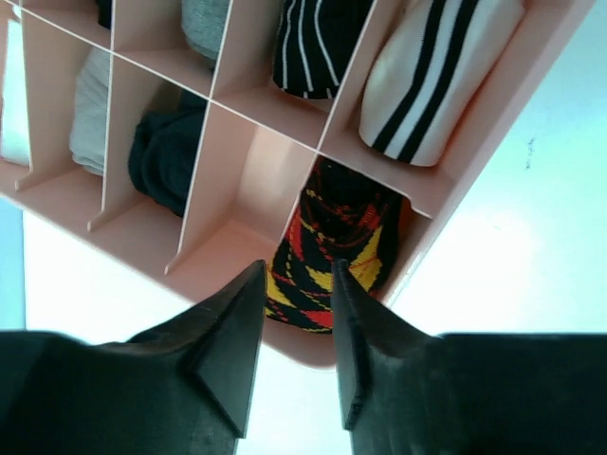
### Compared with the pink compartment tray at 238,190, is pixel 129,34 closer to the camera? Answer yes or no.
yes

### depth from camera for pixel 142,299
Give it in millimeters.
372

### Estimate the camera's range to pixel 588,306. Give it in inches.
9.1

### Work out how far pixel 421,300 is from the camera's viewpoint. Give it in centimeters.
26.9

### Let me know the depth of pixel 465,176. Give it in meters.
0.145

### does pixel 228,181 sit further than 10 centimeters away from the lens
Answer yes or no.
yes

